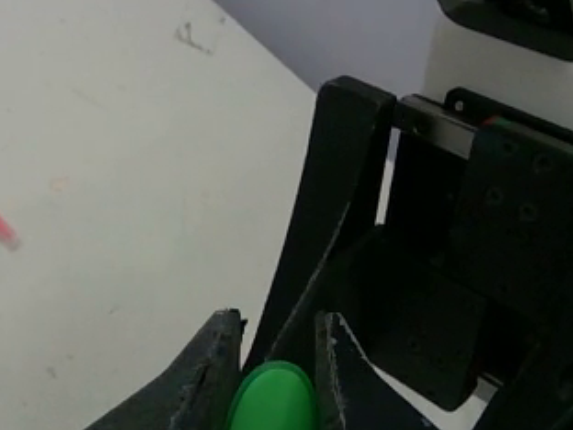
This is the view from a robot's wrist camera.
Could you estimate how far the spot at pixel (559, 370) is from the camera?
Somewhere near 16 cm.
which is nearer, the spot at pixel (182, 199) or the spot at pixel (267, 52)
It's the spot at pixel (182, 199).
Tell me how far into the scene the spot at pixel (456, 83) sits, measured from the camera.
It's 19 cm away.
